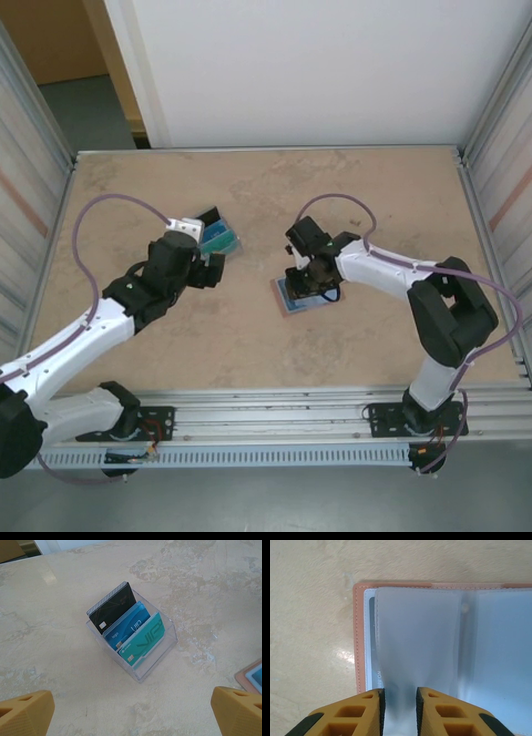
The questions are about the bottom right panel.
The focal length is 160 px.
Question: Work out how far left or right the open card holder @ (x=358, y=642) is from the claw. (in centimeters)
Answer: Close to 3.6 centimeters left.

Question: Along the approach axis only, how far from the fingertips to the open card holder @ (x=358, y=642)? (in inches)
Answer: Something like 1.9 inches.

